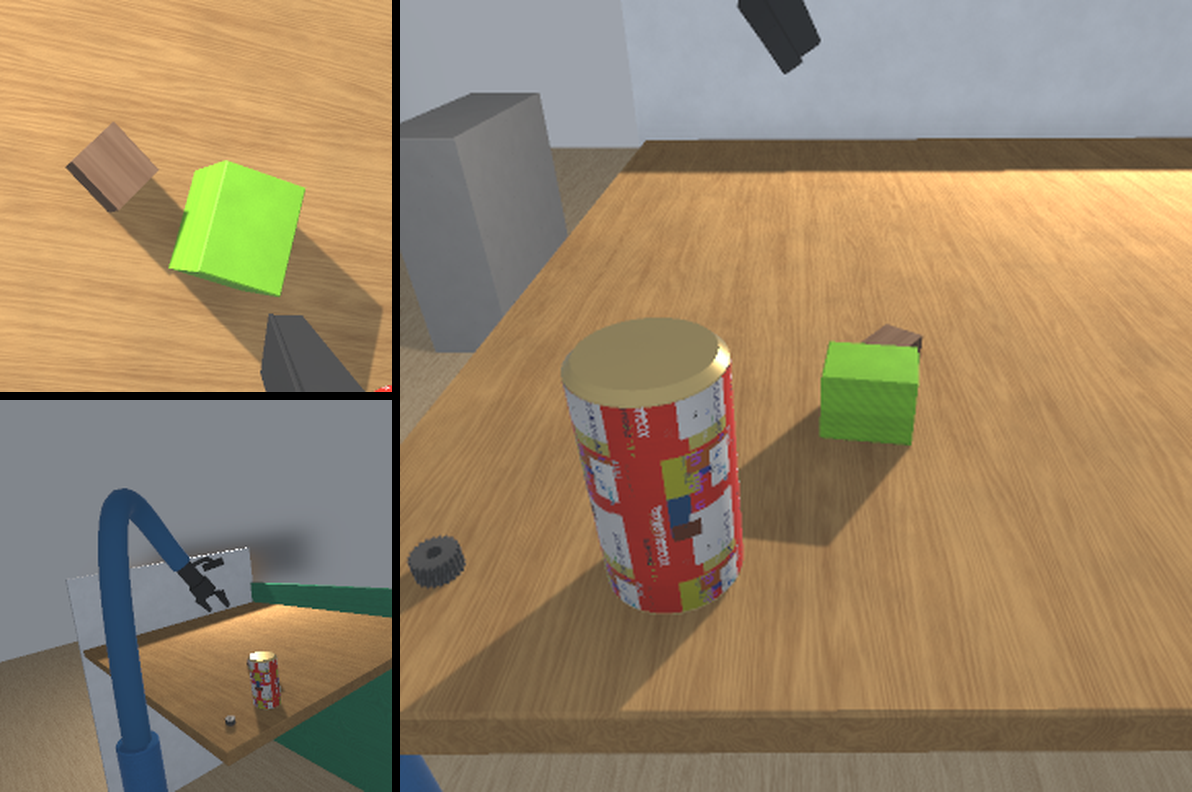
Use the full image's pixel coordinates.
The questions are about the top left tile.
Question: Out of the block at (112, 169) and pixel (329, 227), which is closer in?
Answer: The block at (112, 169).

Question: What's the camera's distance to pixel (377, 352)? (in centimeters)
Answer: The depth is 36.9cm.

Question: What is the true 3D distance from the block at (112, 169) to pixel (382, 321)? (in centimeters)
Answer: Best guess: 19.0cm.

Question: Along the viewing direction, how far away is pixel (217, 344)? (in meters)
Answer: It's roughly 0.334m from the lens.

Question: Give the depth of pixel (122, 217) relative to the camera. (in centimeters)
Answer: Depth: 32.0cm.

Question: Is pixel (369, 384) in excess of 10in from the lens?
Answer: yes

